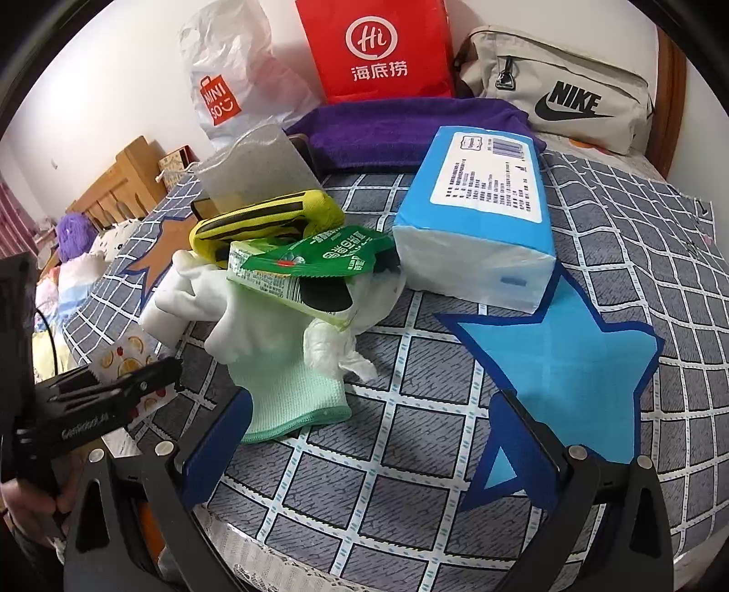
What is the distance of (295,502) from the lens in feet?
0.388

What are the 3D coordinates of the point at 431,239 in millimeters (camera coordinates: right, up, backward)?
(32, 37, -141)

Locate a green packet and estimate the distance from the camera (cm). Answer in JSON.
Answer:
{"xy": [315, 264], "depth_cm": 12.1}

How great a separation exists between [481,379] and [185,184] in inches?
22.63

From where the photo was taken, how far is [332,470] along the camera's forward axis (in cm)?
12.8

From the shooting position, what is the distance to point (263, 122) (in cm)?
39.6

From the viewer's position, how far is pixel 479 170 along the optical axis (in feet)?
0.514

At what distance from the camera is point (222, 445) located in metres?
0.078

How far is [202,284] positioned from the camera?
0.148 meters

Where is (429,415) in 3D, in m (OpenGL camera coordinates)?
(0.031, -0.055, -0.137)

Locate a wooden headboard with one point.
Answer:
(119,182)

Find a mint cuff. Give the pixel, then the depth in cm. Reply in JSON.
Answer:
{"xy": [283, 364], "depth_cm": 15.4}

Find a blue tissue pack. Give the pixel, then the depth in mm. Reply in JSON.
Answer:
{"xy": [483, 219], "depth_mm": 132}

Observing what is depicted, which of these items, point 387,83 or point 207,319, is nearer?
point 207,319

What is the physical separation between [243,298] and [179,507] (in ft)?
0.359

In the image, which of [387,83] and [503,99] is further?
[387,83]

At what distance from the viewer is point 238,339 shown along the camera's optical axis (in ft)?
0.444

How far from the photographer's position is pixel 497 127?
0.300 meters

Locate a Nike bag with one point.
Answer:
[561, 91]

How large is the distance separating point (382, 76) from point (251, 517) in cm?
55.6

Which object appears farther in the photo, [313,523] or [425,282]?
[425,282]

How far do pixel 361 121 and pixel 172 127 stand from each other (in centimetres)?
69.3

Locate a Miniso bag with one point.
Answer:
(228,78)
